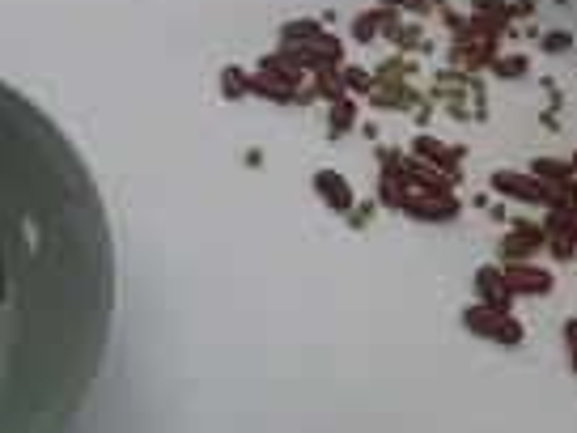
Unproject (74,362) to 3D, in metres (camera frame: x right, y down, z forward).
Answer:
(-0.040, 0.027, 0.180)

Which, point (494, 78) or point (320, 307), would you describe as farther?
point (494, 78)

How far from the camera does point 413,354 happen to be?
0.231 m

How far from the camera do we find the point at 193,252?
24.3 centimetres

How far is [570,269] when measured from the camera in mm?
263

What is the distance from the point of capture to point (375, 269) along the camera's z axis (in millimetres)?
250

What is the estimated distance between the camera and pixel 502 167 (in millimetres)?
293

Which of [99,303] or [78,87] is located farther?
[78,87]

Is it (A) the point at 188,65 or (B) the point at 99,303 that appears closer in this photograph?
(B) the point at 99,303

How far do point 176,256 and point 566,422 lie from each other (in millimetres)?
104

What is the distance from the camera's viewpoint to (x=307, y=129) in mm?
289

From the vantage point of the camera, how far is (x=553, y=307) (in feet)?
0.822

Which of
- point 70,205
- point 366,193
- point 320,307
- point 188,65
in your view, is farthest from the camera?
point 188,65

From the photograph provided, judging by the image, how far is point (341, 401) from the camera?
0.217 meters

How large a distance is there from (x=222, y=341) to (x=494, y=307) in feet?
0.236

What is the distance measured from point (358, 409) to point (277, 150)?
0.092 meters

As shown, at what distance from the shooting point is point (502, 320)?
23.8 cm

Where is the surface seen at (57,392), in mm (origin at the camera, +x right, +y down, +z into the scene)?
(-42, 32, 177)

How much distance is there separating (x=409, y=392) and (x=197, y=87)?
12.5 cm

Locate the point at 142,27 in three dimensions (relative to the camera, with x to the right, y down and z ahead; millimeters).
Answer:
(-50, -65, 314)

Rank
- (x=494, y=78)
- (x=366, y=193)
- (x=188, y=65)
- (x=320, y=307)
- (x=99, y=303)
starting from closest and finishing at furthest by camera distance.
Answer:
(x=99, y=303)
(x=320, y=307)
(x=366, y=193)
(x=188, y=65)
(x=494, y=78)

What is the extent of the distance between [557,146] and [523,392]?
0.353ft

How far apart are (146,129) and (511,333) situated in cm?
12.0
